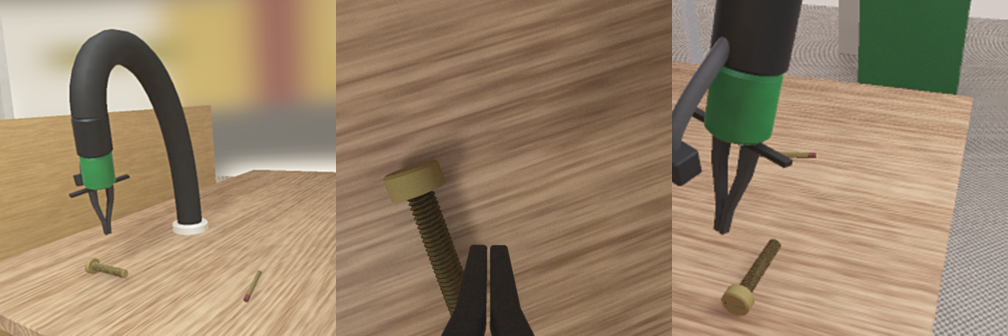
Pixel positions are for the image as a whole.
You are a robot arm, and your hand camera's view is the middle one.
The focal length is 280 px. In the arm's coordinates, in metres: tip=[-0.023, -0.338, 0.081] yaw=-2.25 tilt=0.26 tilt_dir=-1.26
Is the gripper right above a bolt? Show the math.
Bolt: pixel (429, 222)
Going straight down, the gripper lands at: (471, 202)
Offset right in the image ≈ -0.025 m
Offset up in the image ≈ -0.004 m
Image right, in the arm's axes = (cos(yaw), sin(yaw)) = (cos(-2.25), sin(-2.25)) = (-0.628, -0.778)
Image up, in the arm's axes = (-sin(yaw), cos(yaw)) = (0.778, -0.628)
Move = offset right × image right + offset up × image up = -0.025 × (-0.628, -0.778) + (-0.004) × (0.778, -0.628) = (0.013, 0.022) m
New position = tip + move = (-0.023, -0.338) + (0.013, 0.022) = (-0.010, -0.316) m
Length of the move = √(0.013² + 0.022²) = 0.026 m
Lined up (within 0.02 m)? 0.026 ≥ 0.02, so no
